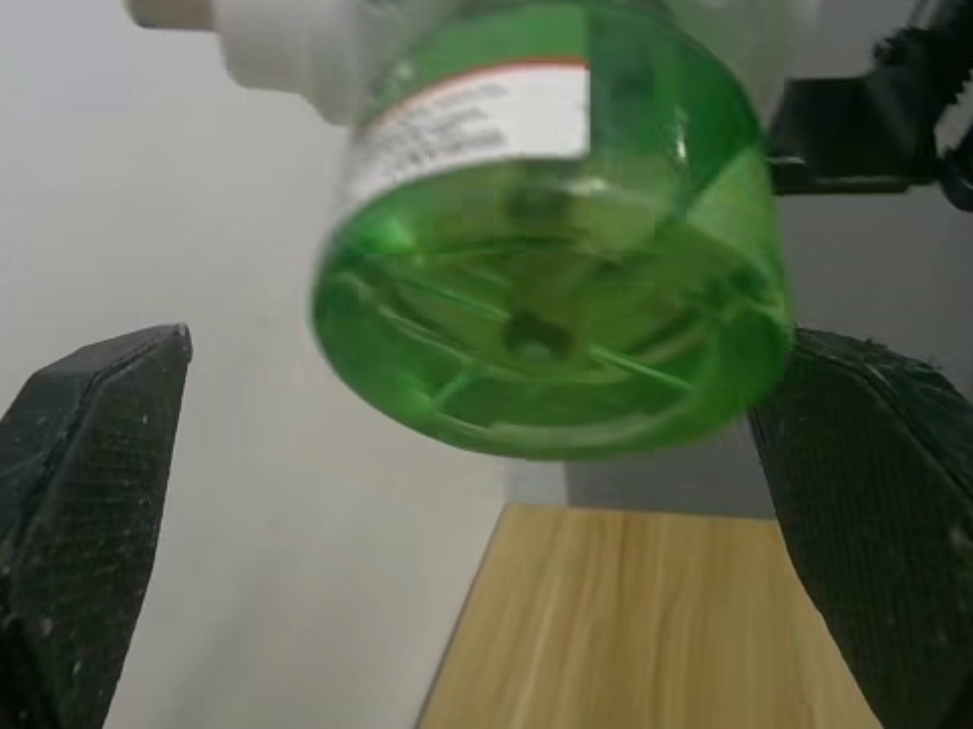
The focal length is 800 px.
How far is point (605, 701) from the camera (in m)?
0.41
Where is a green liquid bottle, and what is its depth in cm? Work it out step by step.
Location: (550, 284)
Edge pixels: (320, 262), (773, 201)
Size in pixels = sqrt((773 - 320)^2 + (262 - 201)^2) = 457 px
True size: about 4.1 cm
Depth = focal length * true size / size in pixels = 800 * 4.1 / 457 = 7.2 cm
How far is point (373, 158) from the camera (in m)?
0.07
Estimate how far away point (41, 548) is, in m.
0.06
